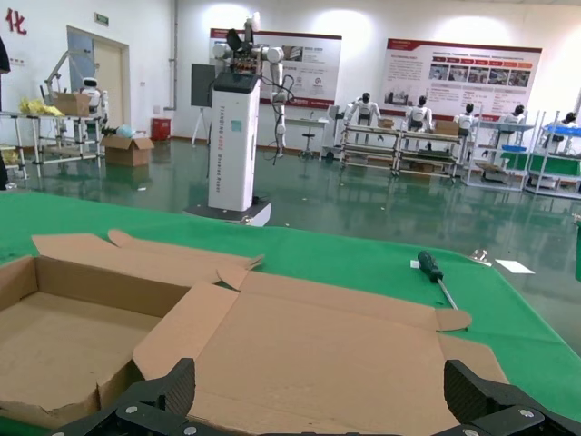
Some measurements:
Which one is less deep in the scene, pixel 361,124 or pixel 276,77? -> Pixel 276,77 is nearer the lens.
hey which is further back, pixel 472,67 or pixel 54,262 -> The more distant is pixel 472,67.
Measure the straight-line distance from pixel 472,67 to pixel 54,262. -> Close to 23.8 feet.
